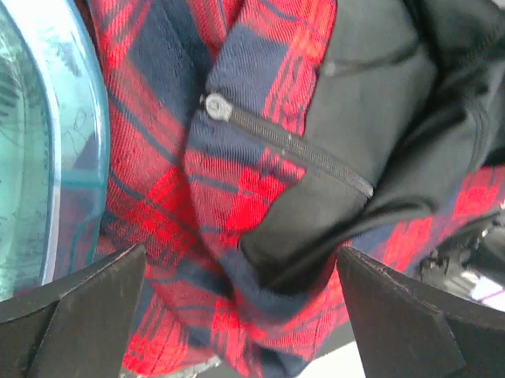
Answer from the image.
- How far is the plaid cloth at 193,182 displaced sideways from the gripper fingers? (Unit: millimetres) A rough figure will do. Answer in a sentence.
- The side offset from the fingertips to the plaid cloth at 193,182 works out to 20 mm left.
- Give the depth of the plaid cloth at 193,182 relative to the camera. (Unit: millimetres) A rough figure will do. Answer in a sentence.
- Along the camera's viewing axis, the plaid cloth at 193,182 is 143 mm out.
